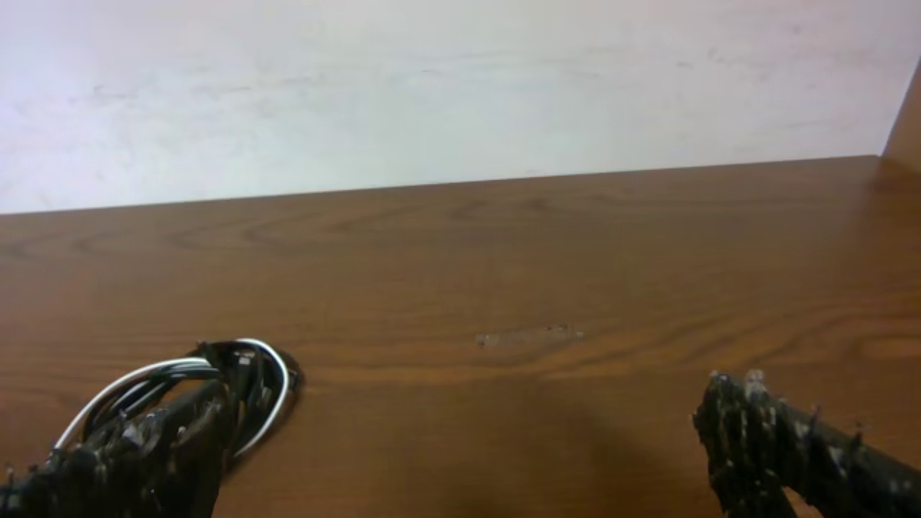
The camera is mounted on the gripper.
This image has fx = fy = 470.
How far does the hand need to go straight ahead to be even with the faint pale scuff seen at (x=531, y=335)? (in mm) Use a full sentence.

The forward offset of the faint pale scuff seen at (x=531, y=335) from the gripper's fingertips along the gripper's axis is 230 mm.

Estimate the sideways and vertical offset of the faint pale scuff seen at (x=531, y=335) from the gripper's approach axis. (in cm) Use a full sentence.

Aligning the claw with the faint pale scuff seen at (x=531, y=335) in the end effector's frame takes 5.6 cm to the right and 13.3 cm down.

